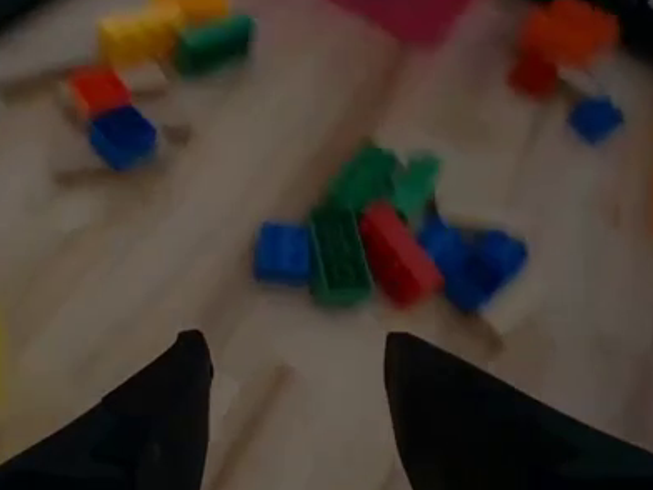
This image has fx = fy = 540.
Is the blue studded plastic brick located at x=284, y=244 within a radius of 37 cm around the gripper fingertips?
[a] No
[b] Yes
[b]
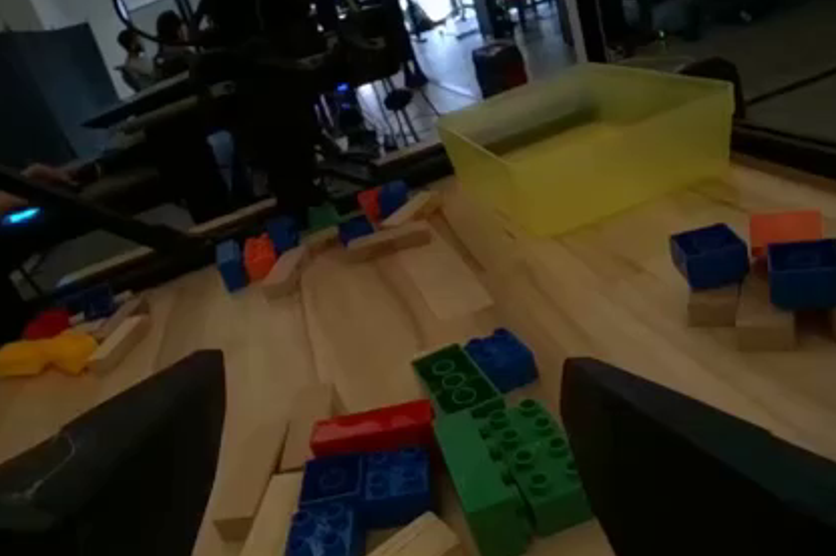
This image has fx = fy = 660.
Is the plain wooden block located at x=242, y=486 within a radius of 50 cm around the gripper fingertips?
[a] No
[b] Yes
[b]
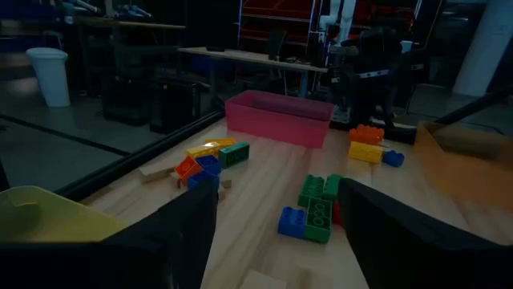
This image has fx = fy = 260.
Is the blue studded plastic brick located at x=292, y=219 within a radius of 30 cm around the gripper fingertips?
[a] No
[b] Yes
[b]
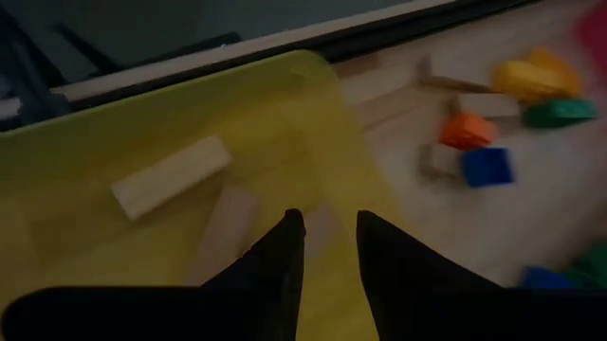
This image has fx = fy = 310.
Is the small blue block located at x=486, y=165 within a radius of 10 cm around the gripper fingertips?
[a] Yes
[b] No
[b]
